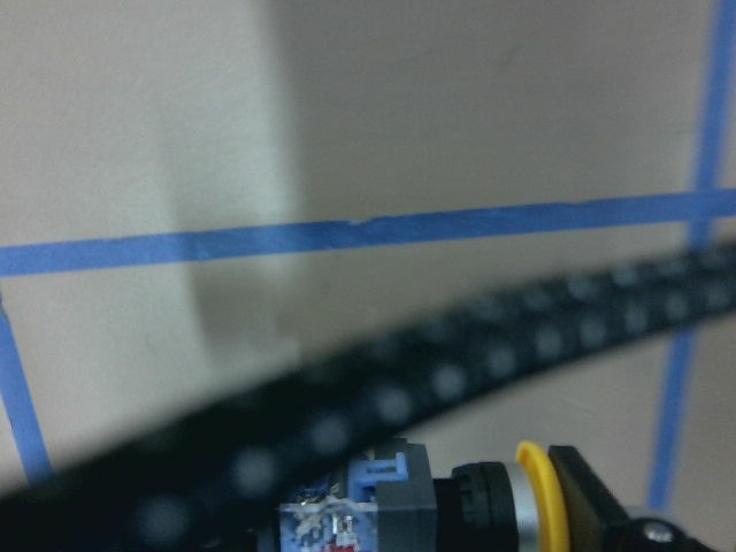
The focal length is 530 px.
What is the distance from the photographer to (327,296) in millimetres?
187

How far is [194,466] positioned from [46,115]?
0.12 m

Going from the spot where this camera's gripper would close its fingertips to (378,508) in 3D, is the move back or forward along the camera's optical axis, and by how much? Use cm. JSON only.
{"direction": "back", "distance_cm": 4.6}

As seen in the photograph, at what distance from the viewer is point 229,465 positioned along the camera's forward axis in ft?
0.40

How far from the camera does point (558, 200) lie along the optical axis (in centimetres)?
18.2

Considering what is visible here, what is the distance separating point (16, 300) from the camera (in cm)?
17.9

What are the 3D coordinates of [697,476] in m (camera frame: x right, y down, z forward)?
(0.137, 0.084, 0.223)

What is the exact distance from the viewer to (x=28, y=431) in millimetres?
193

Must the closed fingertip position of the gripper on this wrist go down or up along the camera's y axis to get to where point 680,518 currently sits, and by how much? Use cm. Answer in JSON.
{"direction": "down", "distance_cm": 4.6}

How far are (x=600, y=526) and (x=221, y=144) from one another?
144 millimetres

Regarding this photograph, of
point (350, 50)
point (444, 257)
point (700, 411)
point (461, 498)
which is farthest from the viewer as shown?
point (700, 411)

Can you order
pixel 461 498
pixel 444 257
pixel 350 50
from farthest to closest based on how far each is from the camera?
pixel 444 257, pixel 350 50, pixel 461 498

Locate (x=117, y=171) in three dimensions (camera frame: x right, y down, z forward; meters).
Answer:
(-0.080, -0.034, 0.169)

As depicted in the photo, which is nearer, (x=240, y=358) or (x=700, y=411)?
(x=240, y=358)

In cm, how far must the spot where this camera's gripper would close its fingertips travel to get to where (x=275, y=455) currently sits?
5.2

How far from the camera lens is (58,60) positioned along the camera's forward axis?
0.16 meters

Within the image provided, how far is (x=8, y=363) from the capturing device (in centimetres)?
18.5

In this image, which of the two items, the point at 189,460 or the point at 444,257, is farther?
the point at 444,257

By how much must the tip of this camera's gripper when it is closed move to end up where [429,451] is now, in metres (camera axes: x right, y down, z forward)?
(0.003, -0.010, -0.015)

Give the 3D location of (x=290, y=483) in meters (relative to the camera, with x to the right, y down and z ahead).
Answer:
(-0.018, 0.047, 0.122)

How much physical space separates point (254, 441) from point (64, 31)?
0.13m

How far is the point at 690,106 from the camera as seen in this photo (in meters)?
0.18

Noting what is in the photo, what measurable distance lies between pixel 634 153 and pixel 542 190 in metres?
0.03

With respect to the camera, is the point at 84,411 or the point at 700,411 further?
the point at 700,411

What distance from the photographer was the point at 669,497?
0.23 m

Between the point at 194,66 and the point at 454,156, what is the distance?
0.281 feet

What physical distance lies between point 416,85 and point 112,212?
0.11m
